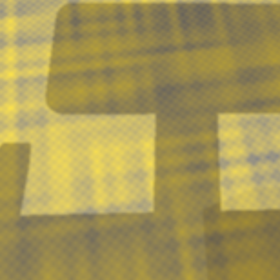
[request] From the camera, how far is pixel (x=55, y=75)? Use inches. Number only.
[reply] 6.1
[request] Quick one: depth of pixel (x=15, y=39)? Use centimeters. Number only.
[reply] 15.9
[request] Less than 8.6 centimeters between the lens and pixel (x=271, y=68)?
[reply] No.
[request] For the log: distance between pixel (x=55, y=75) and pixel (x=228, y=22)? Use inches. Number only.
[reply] 2.0
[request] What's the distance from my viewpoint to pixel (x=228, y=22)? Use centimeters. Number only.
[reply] 16.0
